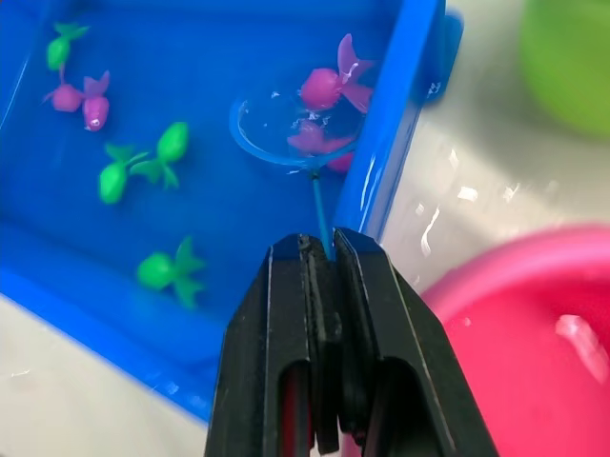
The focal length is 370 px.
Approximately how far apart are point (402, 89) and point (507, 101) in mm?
95

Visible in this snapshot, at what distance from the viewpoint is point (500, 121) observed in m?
0.183

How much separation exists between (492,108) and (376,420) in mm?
175

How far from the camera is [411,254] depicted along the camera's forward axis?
18.5 cm

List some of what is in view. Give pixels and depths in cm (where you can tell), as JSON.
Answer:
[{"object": "pink fish", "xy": [329, 86], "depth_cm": 18.0}, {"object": "net", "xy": [287, 133]}]

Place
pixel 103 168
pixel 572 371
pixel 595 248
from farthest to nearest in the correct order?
pixel 103 168, pixel 572 371, pixel 595 248

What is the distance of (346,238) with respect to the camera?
0.259ft

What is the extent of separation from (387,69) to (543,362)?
13.4 centimetres

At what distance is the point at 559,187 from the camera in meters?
0.169

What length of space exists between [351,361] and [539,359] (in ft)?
0.438

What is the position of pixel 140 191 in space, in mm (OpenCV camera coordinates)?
(-96, -20, 217)

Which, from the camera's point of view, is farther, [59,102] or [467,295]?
[59,102]

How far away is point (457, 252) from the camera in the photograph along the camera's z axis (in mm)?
178

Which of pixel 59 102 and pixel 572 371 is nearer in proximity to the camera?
pixel 572 371

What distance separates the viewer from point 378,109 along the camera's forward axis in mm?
122

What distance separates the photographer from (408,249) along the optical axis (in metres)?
0.185

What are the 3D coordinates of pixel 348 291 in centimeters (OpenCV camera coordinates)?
(0.8, 1.2, 6.9)

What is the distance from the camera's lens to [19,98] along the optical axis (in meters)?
0.256
